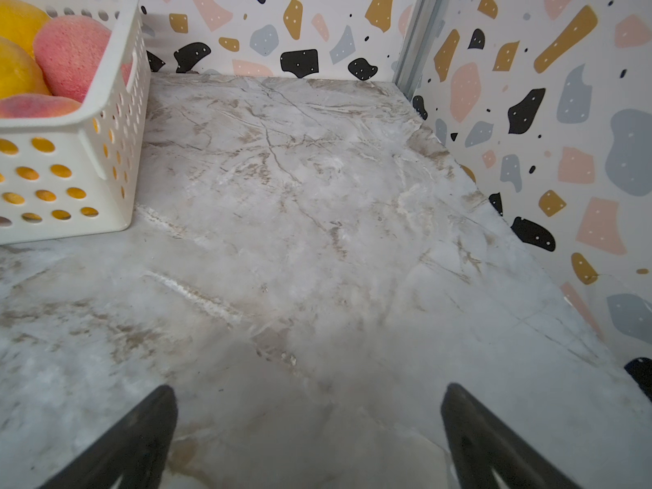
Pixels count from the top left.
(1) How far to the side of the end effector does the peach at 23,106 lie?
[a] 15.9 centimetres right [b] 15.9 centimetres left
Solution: [b] 15.9 centimetres left
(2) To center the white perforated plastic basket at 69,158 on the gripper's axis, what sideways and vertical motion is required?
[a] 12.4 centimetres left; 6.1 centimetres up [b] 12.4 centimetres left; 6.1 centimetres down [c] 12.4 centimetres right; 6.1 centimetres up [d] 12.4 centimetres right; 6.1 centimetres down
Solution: [a] 12.4 centimetres left; 6.1 centimetres up
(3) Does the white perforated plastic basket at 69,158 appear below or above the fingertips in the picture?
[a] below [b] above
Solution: [b] above
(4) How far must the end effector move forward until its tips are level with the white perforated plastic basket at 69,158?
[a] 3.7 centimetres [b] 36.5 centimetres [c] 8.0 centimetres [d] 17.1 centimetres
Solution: [c] 8.0 centimetres
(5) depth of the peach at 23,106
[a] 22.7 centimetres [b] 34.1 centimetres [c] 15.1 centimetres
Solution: [c] 15.1 centimetres
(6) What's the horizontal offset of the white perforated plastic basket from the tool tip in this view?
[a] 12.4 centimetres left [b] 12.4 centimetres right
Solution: [a] 12.4 centimetres left
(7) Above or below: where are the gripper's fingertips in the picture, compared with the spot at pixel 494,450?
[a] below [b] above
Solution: [b] above
